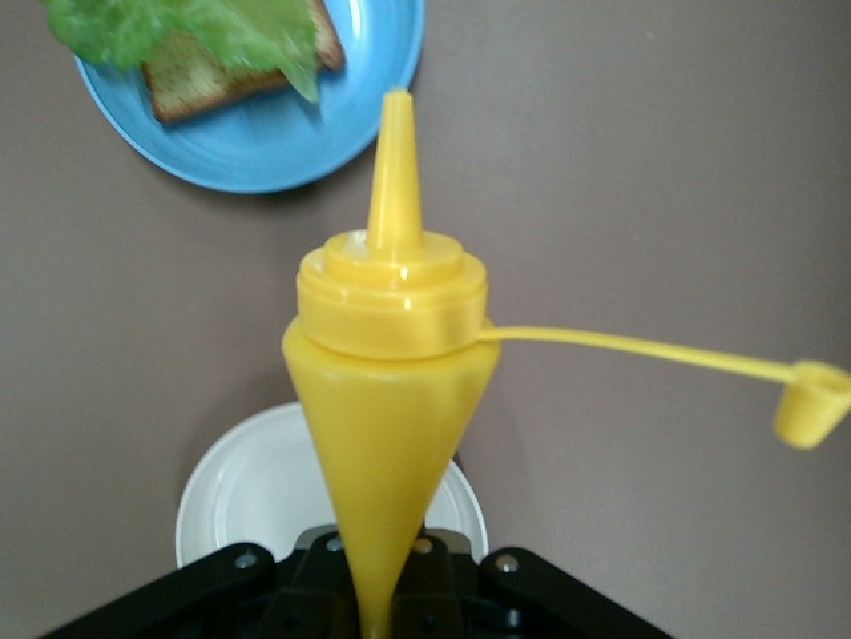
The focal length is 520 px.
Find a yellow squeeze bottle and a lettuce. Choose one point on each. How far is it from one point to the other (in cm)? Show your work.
Yellow squeeze bottle: pixel (388, 362), depth ≈ 8.9 cm
Lettuce: pixel (258, 33), depth ≈ 27.2 cm
Offset in the image plane ≈ 18.1 cm
Depth offset = 27.2 − 8.9 = 18.3 cm
Distance = √(offset in the image plane² + depth offset²) = √(18.1² + 18.3²) = 25.7 cm
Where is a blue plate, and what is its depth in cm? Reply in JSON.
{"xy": [270, 143], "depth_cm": 30.7}
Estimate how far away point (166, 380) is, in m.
0.335
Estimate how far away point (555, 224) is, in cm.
31.6
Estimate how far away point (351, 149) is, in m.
0.290
